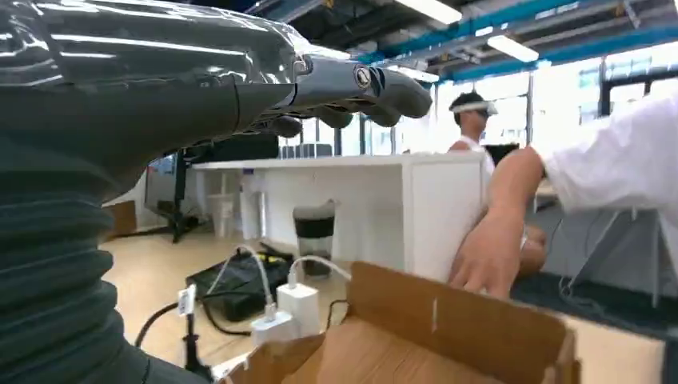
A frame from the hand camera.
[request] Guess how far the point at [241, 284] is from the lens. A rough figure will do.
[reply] 53 centimeters.
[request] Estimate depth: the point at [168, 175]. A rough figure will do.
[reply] 130 centimeters.
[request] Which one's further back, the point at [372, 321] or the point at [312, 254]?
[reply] The point at [312, 254].
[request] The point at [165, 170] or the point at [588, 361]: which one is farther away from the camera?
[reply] The point at [165, 170].
